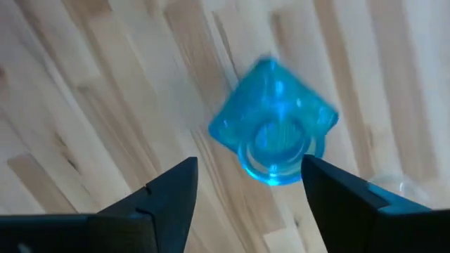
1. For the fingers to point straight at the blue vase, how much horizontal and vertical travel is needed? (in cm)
The lateral and vertical move bringing the gripper in line with the blue vase is 1.6 centimetres to the right and 1.0 centimetres up.
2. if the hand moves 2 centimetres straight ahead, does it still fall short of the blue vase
yes
